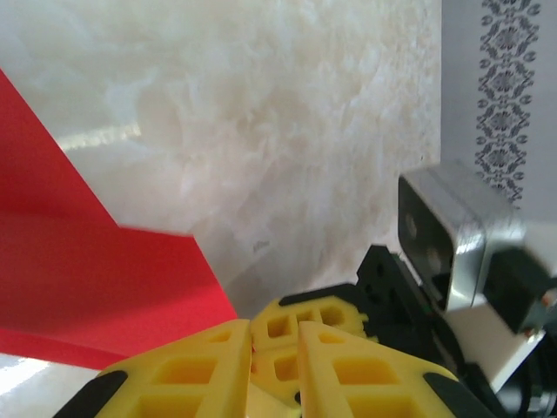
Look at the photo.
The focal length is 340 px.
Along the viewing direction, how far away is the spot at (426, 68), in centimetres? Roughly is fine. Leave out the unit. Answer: 43
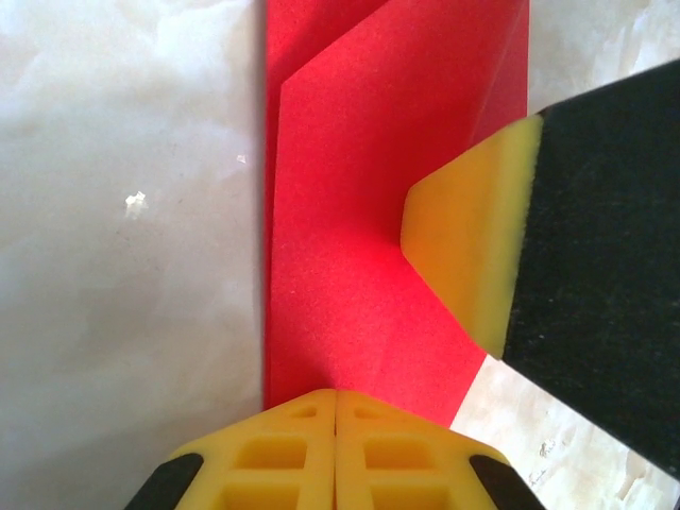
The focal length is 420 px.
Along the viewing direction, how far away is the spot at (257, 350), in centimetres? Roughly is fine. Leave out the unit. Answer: 8
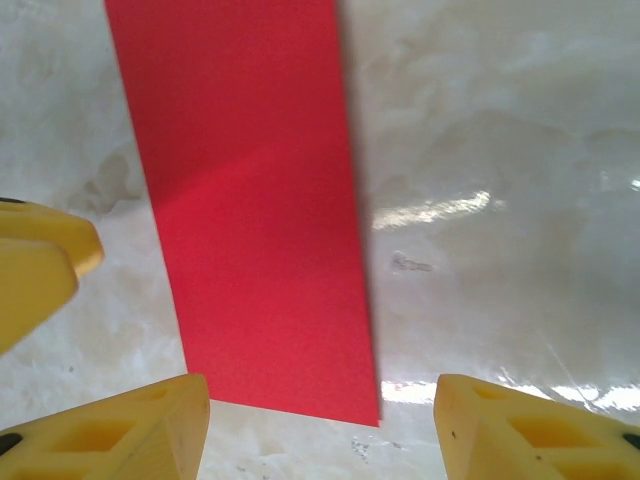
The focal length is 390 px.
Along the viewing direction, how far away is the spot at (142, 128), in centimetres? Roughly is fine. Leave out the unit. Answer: 19
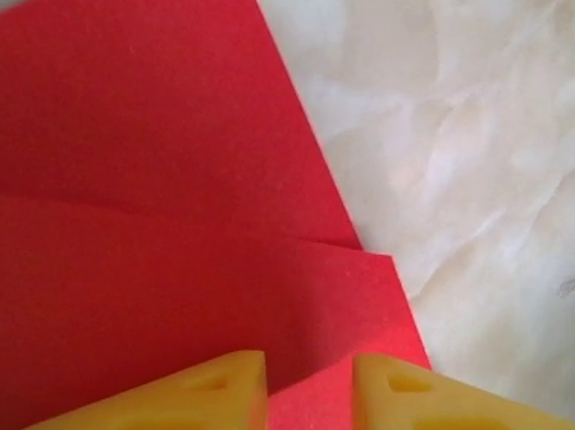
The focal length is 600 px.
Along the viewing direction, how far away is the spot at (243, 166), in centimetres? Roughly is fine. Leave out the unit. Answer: 8
